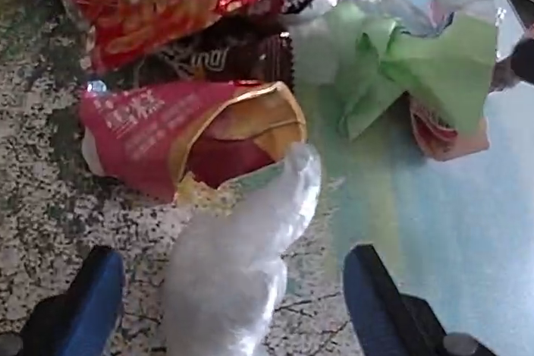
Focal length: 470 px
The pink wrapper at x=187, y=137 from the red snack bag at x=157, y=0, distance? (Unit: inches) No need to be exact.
2 in
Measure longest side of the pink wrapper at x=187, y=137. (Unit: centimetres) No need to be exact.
7 cm
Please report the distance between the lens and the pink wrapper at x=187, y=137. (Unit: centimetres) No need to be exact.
13 cm
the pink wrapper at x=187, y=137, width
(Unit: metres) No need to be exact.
0.03 m
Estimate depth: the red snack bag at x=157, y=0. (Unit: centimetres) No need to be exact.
15 cm
